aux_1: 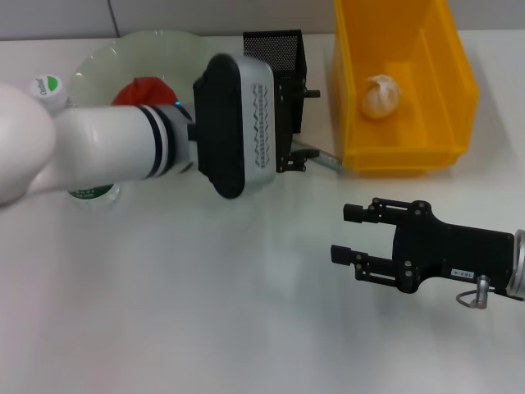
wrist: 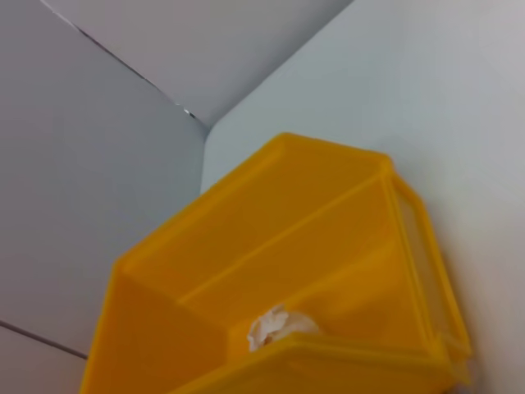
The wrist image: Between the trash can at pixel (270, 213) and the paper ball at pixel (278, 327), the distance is 7.6 cm.
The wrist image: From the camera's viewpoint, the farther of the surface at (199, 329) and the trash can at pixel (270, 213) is the surface at (199, 329).
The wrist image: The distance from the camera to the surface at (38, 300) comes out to 40.7 cm.
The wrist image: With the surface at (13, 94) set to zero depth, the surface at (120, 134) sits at 8.7 cm.
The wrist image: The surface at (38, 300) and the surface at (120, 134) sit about 24.3 cm from each other.
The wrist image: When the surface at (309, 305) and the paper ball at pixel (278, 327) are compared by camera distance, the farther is the surface at (309, 305).
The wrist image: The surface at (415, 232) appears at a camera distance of 28.7 cm.
